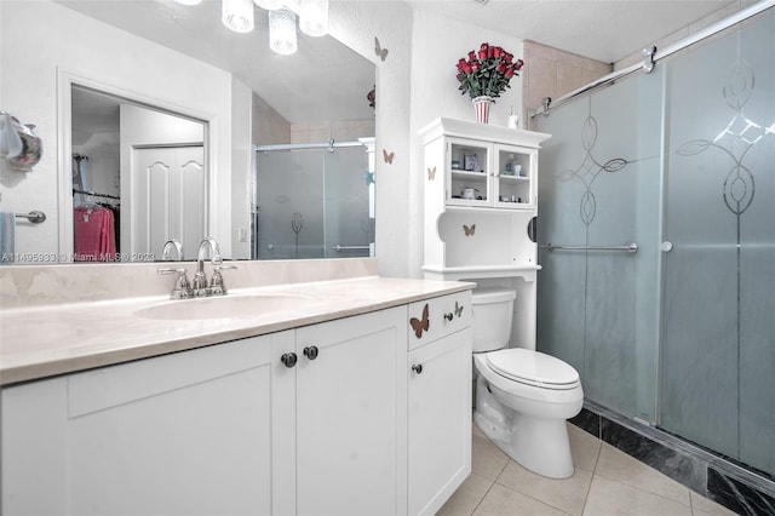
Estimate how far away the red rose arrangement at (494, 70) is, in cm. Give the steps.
Endpoints: (455, 65), (523, 65)
True span ≈ 36.7 cm
Span in the image = 523 - 455 = 68 px
Focal length ≈ 350 px
Distance = focal length × true span / span in the image = 350 × 36.7 / 68 = 188.9 cm
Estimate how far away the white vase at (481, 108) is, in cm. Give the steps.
Endpoints: (483, 95), (483, 124)
True span ≈ 15.3 cm
Span in the image = 124 - 95 = 29 px
Distance = focal length × true span / span in the image = 350 × 15.3 / 29 = 184.7 cm
